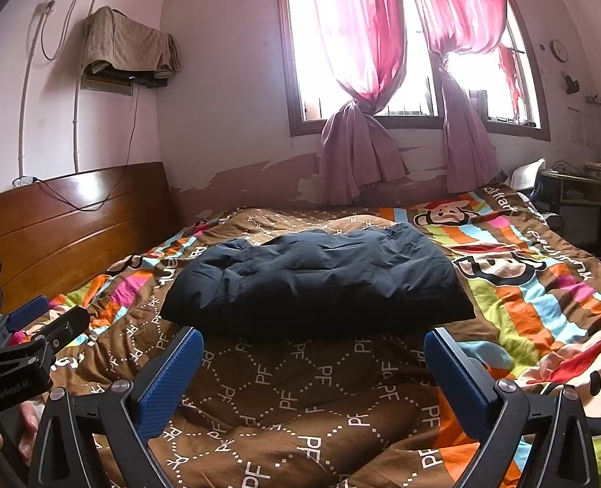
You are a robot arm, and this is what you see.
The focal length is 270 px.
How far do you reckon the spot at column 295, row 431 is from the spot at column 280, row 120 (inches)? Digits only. 58.8
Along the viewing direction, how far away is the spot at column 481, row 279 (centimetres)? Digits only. 56.2
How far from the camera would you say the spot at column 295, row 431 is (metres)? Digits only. 0.253
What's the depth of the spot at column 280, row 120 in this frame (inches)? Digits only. 55.7
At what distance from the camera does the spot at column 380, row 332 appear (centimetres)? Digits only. 37.5
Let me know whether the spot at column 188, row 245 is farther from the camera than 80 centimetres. Yes
